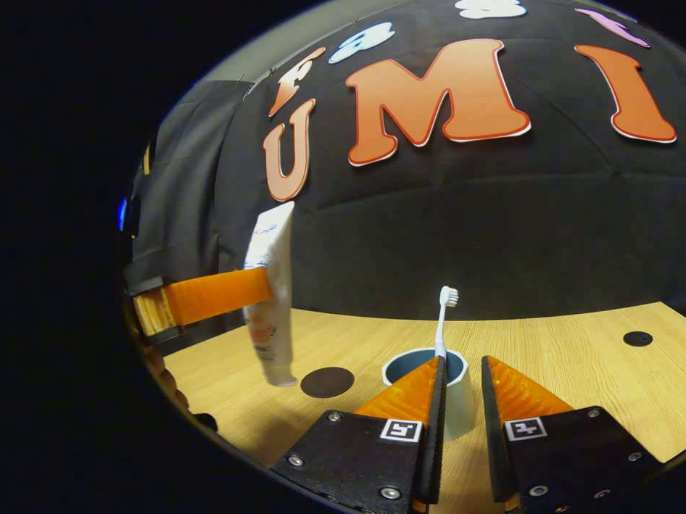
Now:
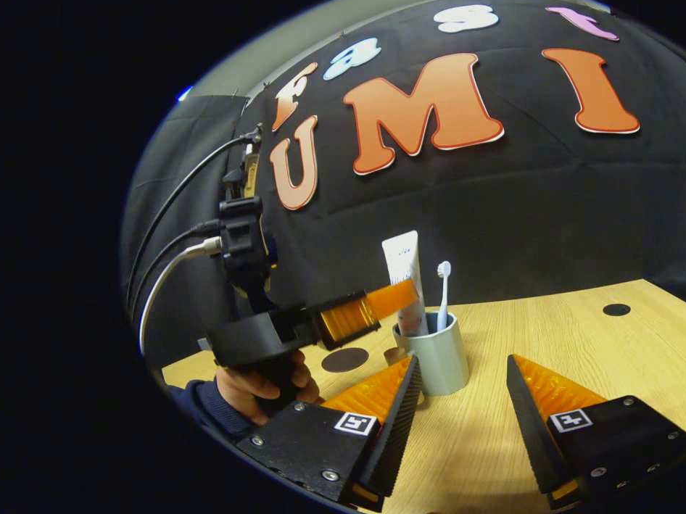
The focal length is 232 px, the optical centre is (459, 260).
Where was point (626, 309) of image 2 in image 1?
[647, 339]
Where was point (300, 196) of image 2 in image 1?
[289, 187]
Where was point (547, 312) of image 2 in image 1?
[562, 339]
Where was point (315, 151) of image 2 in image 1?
[308, 138]
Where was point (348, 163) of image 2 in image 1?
[343, 152]
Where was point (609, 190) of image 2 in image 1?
[639, 204]
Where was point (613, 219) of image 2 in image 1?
[639, 237]
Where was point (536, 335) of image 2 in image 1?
[552, 367]
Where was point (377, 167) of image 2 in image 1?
[376, 157]
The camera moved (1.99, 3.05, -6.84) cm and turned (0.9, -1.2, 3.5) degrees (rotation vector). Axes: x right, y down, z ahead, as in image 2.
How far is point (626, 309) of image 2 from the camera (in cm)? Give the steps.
Same point in image 1: (647, 339)
Lens distortion: too large to triangulate
Depth: about 30.7 cm
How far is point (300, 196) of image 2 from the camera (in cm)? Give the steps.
Same point in image 1: (289, 187)
Lens distortion: too large to triangulate
Depth: about 53.5 cm
